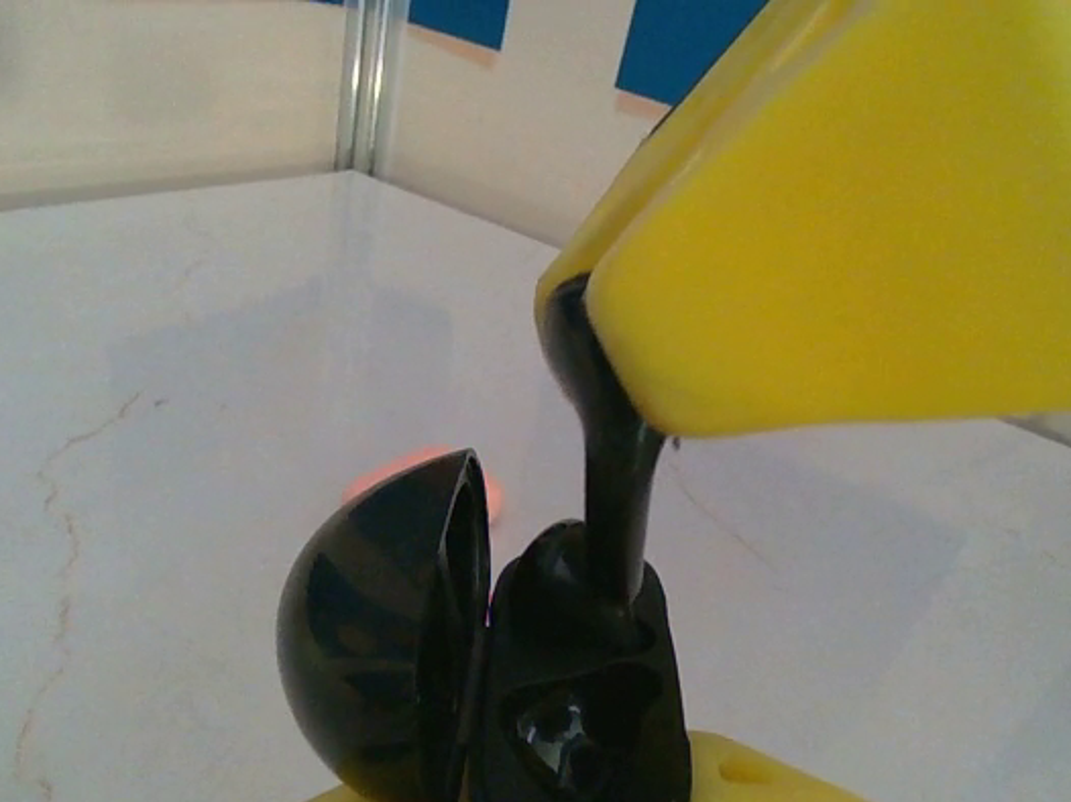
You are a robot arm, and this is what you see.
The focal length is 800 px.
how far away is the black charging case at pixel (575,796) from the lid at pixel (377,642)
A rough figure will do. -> 2 cm
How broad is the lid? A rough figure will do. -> 2 cm
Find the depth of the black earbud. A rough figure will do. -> 7 cm
